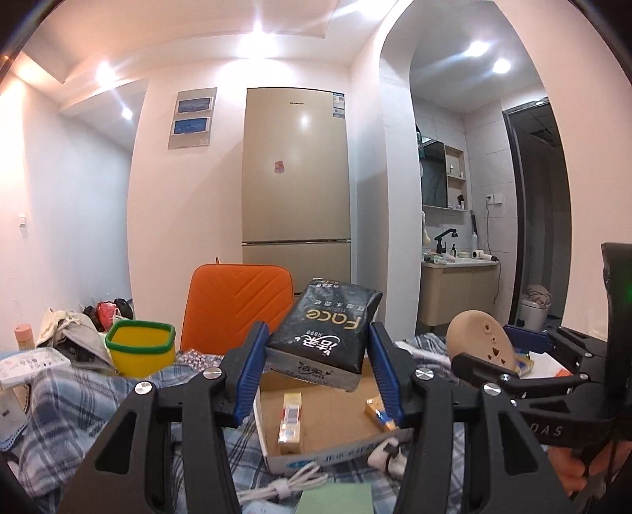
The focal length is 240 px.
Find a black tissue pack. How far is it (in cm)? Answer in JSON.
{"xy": [319, 343], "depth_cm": 10.3}
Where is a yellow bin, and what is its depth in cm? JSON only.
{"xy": [150, 346], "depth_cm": 31.6}
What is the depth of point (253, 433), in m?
0.26
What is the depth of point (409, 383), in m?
0.07
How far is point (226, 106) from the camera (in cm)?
138.0
